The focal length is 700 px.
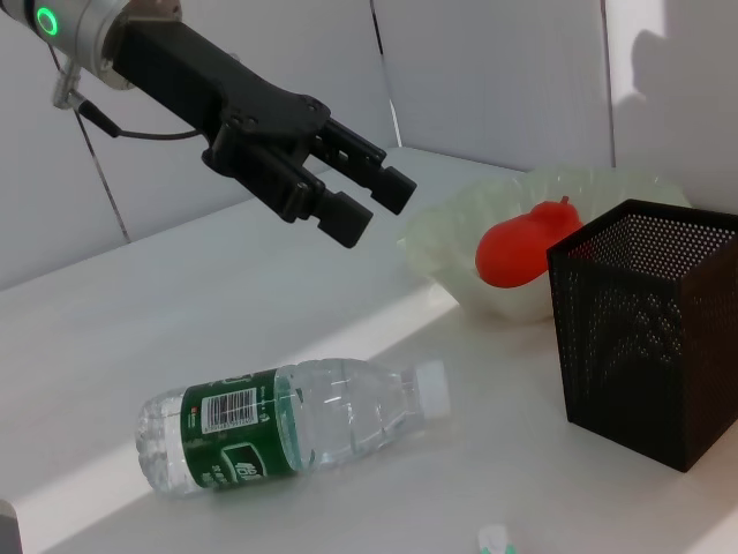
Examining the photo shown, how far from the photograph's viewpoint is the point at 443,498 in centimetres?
36.5

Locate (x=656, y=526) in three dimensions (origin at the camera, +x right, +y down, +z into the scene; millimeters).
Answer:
(128, 113, 322)

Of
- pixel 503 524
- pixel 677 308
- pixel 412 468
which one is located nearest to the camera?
pixel 677 308

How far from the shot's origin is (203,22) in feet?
2.72

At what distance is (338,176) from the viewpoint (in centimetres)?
94.1

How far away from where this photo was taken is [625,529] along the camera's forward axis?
12.75 inches

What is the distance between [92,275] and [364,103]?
42.8 cm

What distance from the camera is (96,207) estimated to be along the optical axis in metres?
0.84

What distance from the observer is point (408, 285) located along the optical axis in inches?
23.55

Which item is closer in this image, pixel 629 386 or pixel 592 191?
pixel 629 386

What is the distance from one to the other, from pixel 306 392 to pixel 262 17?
61.7cm

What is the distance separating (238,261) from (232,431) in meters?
0.37

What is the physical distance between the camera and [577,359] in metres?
0.37

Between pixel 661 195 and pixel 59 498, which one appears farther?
pixel 661 195

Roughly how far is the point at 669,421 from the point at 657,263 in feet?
0.29

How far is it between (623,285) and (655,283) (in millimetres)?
17

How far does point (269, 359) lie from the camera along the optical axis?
0.54m

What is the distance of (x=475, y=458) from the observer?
0.39 meters

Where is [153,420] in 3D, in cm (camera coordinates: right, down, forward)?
(-12.5, 8.0, 39.3)

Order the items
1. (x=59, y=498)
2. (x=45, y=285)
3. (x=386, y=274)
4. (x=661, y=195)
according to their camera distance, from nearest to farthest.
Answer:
1. (x=59, y=498)
2. (x=661, y=195)
3. (x=386, y=274)
4. (x=45, y=285)

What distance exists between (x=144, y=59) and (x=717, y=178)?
462 millimetres

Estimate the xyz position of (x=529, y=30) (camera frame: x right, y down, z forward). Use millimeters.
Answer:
(153, -249, 705)

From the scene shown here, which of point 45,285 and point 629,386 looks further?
point 45,285
